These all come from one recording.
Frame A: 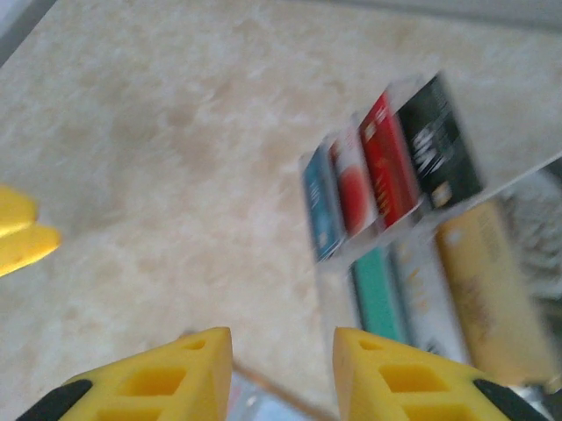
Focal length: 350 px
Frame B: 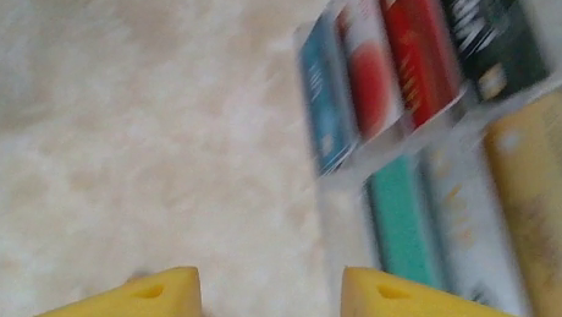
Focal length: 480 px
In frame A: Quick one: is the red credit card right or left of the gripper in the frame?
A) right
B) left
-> A
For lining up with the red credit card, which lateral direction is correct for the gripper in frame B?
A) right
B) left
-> A
